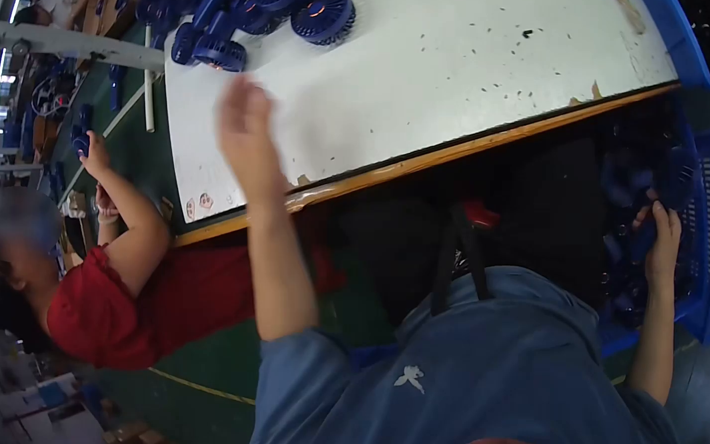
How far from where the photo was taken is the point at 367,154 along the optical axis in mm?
379

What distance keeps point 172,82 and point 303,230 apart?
0.635 meters

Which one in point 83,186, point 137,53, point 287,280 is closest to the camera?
point 287,280

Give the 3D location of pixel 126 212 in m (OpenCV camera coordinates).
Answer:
(-0.497, -0.006, 0.537)

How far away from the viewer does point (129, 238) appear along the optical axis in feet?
1.639

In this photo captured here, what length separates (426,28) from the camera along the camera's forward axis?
32.1 cm

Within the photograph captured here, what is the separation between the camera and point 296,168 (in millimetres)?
420

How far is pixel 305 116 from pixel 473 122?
0.224 metres

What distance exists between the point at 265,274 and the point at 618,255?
810 mm

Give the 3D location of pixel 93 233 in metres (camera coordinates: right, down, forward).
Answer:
(-1.047, 0.082, 0.903)

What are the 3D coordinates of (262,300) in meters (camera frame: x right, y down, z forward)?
(-0.119, 0.105, 0.381)

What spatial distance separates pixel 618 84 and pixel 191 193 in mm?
699

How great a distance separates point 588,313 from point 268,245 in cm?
48.2

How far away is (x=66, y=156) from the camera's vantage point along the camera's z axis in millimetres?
1120

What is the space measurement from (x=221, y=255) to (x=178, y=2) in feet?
1.954

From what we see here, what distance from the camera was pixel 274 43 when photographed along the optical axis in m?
0.410

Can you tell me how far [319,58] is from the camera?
385mm

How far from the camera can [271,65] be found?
0.415 meters

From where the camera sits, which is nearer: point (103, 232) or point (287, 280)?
point (287, 280)

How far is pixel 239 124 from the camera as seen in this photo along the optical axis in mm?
287

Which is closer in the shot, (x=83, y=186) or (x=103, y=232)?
(x=103, y=232)

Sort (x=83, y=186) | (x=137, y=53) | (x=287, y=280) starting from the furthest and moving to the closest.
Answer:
(x=83, y=186)
(x=137, y=53)
(x=287, y=280)
